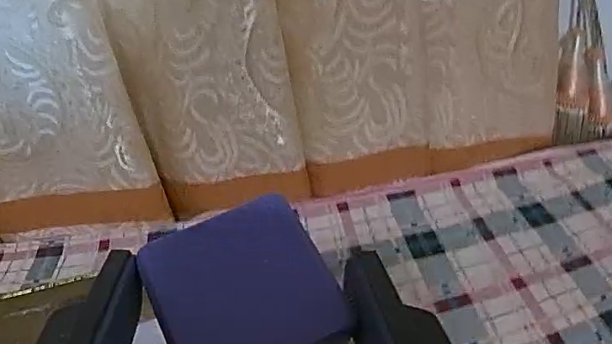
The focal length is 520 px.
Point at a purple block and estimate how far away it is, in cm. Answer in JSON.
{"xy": [250, 307], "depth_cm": 10.4}
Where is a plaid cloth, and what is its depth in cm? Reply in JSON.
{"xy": [587, 265], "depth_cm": 24.5}
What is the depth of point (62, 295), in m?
0.245
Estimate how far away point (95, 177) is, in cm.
35.3
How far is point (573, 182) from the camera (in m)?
0.320
